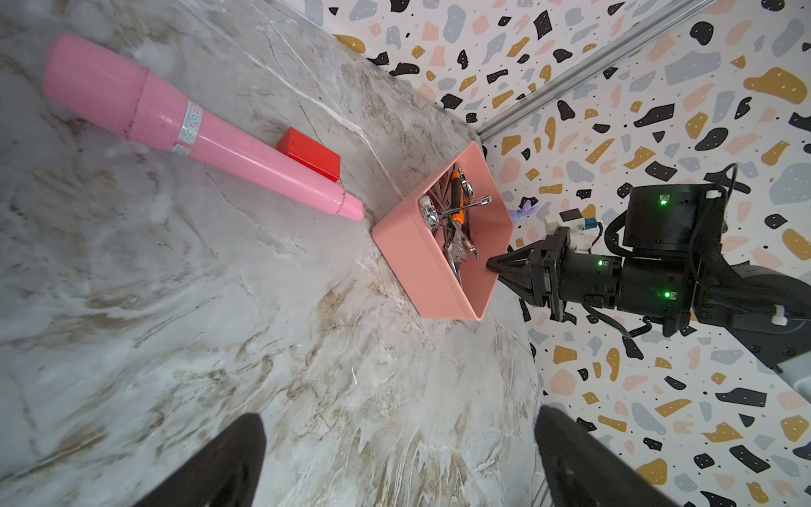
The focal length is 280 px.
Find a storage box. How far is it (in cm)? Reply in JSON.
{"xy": [409, 247], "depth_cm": 32.5}
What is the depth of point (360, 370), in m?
0.297
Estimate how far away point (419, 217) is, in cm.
29.9
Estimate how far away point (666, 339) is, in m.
0.545
